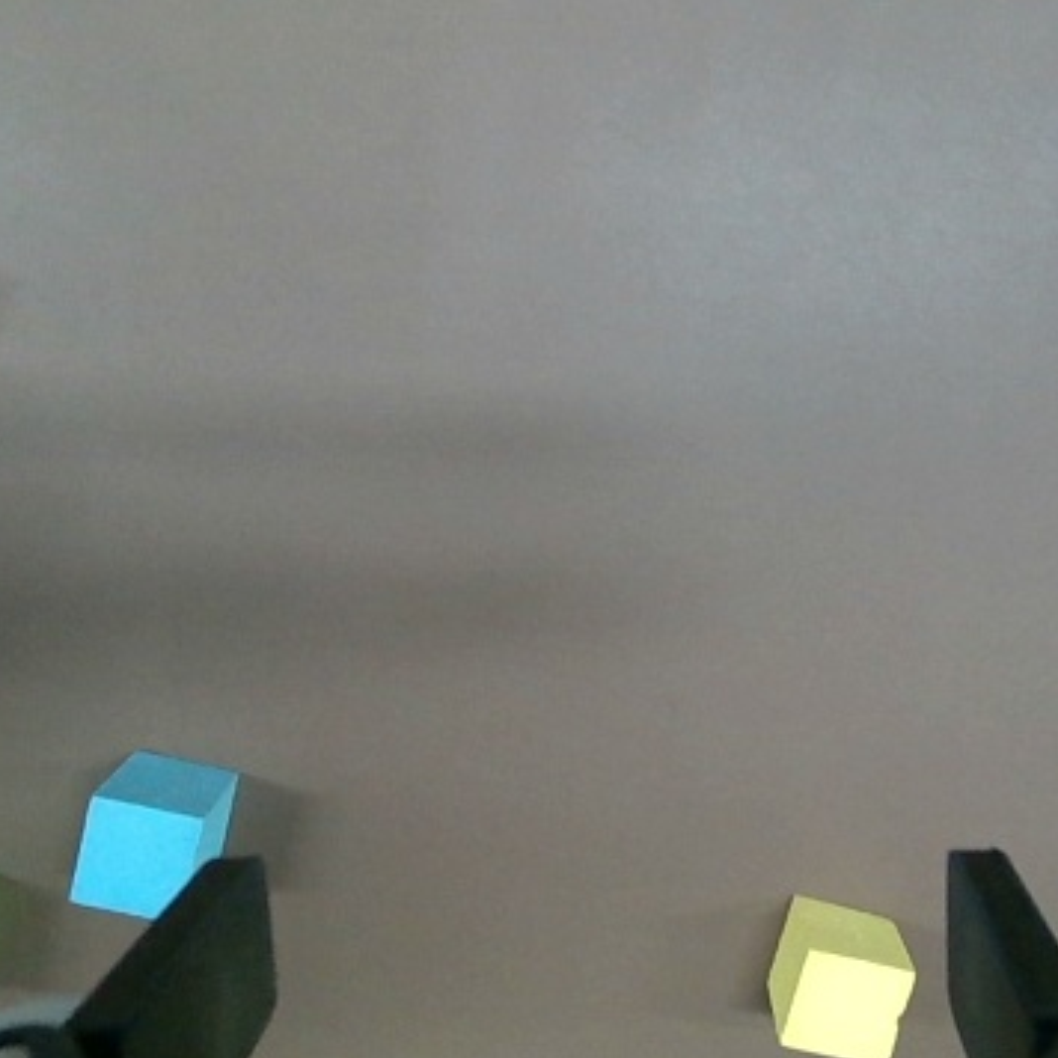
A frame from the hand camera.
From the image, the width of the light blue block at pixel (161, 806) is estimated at 6.9 cm.
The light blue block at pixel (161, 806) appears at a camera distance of 59.7 cm.
